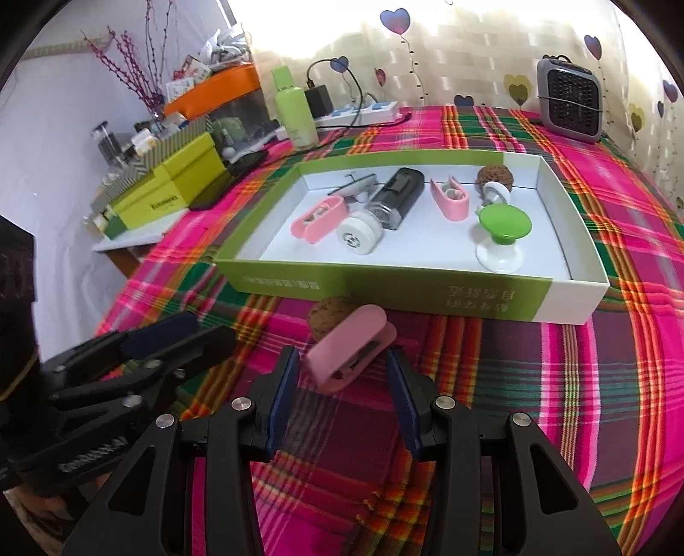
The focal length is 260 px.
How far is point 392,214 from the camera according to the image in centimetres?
18.0

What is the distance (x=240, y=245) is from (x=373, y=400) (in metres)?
0.15

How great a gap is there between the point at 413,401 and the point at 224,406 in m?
0.06

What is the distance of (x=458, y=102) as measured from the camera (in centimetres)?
40.3

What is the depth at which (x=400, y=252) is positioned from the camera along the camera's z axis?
175mm

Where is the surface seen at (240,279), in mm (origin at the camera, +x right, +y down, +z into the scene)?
(-71, -5, 177)

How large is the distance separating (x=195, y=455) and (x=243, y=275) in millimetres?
126

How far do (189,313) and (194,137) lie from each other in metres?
0.46

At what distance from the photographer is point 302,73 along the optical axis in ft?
1.57

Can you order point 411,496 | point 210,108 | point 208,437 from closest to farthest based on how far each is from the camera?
point 208,437
point 411,496
point 210,108

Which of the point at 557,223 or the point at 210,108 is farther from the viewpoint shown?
the point at 210,108

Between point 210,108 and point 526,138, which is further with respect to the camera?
point 210,108

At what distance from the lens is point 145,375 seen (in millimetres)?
79

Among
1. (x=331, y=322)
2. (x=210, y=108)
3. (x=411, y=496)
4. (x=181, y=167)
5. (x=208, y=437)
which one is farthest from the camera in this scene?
(x=210, y=108)

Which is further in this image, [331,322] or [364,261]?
[364,261]

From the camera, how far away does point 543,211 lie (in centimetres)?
15.9

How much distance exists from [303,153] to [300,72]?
12.97 inches

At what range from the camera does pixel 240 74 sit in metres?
0.42

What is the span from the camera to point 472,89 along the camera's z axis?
0.38 meters

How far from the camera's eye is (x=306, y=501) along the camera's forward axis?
0.299ft

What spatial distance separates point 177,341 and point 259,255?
99 millimetres

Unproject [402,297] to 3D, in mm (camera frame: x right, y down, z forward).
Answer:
(32, 5, 133)

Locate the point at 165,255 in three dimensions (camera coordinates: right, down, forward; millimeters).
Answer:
(-233, -42, 295)
